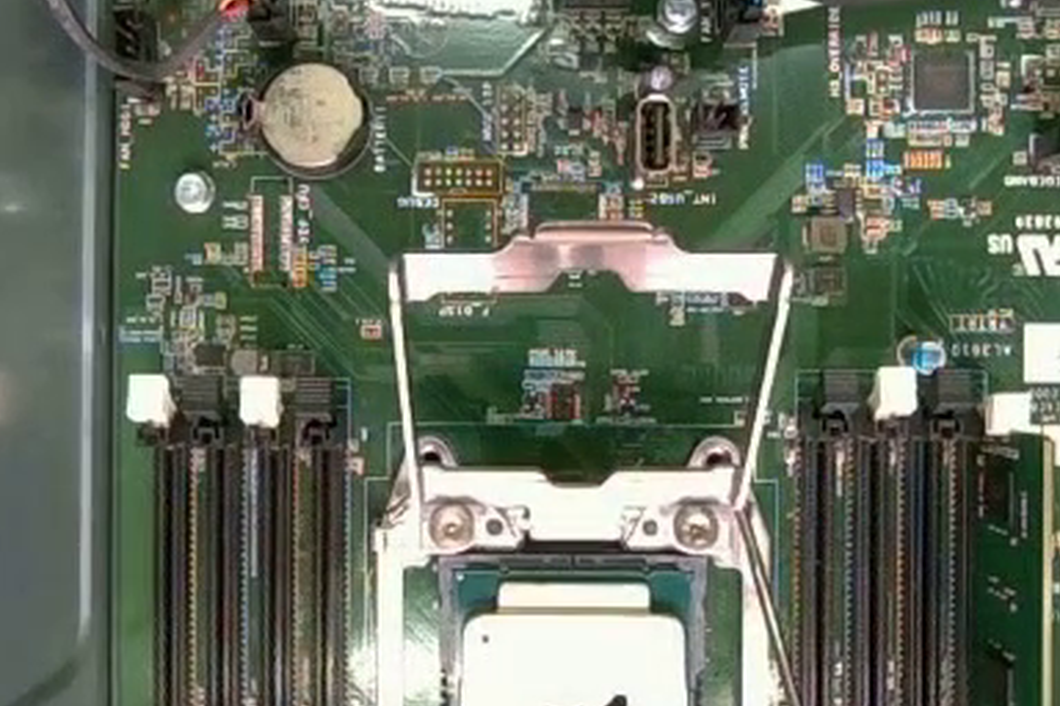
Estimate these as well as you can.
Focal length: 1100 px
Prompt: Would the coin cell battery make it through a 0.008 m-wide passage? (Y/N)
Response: N

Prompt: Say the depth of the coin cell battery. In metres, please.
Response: 0.207 m

